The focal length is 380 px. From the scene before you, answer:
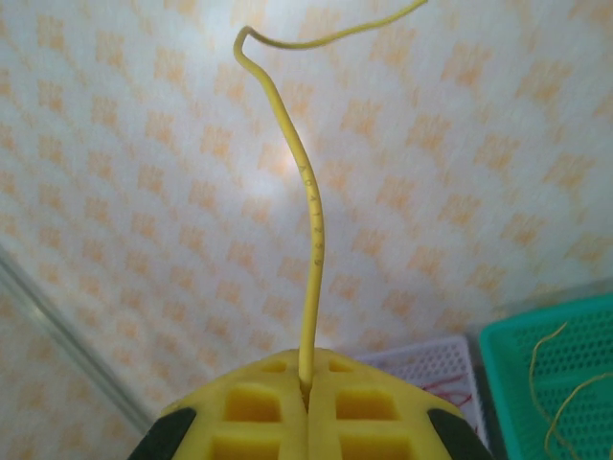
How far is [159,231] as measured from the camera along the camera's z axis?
0.673m

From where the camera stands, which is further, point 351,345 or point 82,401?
point 82,401

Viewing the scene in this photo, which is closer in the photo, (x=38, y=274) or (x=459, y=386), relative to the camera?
(x=459, y=386)

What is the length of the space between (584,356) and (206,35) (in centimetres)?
69.6

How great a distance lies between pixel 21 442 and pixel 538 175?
1.009 meters

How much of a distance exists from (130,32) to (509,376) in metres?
0.719

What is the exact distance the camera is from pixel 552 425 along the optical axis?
19.51 inches

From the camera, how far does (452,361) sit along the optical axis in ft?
2.037

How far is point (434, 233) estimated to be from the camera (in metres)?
0.564

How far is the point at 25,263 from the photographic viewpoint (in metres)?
0.782

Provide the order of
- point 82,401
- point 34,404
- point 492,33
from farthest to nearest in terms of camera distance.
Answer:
point 82,401, point 34,404, point 492,33

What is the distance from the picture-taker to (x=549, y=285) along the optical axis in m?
0.562

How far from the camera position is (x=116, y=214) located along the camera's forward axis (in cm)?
67.4

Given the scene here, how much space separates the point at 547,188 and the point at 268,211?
403mm

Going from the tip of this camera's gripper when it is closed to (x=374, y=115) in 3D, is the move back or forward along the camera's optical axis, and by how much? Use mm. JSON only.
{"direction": "forward", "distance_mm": 412}

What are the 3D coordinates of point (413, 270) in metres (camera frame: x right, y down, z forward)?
(0.165, 0.070, 0.600)

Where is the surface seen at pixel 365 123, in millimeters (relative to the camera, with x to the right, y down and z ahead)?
(75, -142, 513)

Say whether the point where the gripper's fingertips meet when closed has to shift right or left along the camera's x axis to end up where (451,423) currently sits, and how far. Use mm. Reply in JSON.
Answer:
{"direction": "right", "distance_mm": 22}

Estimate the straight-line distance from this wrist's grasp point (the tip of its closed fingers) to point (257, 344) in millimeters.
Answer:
691

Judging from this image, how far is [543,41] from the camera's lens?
16.83 inches

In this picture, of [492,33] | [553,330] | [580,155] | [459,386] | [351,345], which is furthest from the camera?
[351,345]

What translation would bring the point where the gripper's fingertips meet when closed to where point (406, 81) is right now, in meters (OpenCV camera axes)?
(0.123, -0.221, 0.385)

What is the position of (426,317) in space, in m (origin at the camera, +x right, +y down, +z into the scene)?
(0.197, 0.154, 0.634)

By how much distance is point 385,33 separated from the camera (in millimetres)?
458

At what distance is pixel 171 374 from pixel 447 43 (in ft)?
2.739

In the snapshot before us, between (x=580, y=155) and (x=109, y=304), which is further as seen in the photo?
(x=109, y=304)

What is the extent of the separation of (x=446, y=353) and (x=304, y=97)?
18.28 inches
